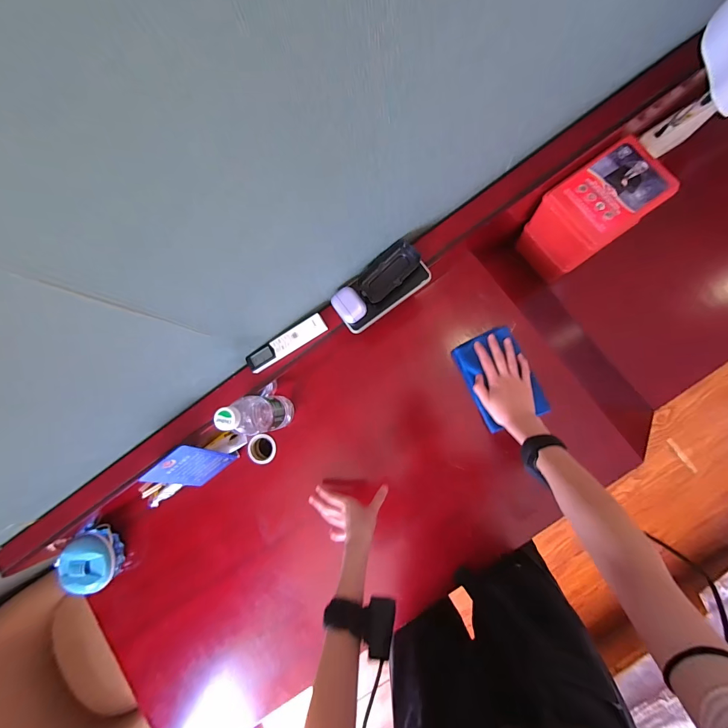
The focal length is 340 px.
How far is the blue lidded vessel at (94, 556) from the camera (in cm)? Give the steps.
Endpoints: (89, 526), (89, 595)
Physical span ≈ 14.1 cm
Span in the image = 595 - 526 = 69 px
Depth = focal length * physical span / span in the image = 340 * 14.1 / 69 = 69.5 cm
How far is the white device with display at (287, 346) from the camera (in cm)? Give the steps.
Endpoints: (249, 366), (323, 320)
Physical span ≈ 15.1 cm
Span in the image = sqrt((323 - 249)^2 + (366 - 320)^2) = 87 px
Depth = focal length * physical span / span in the image = 340 * 15.1 / 87 = 59.0 cm
